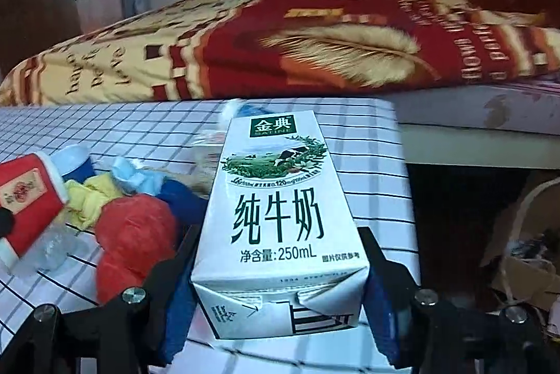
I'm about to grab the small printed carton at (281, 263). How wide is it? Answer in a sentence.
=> Edge to edge, the small printed carton at (281, 263) spans 0.052 m.
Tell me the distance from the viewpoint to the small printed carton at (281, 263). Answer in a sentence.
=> The picture puts the small printed carton at (281, 263) at a depth of 0.091 m.
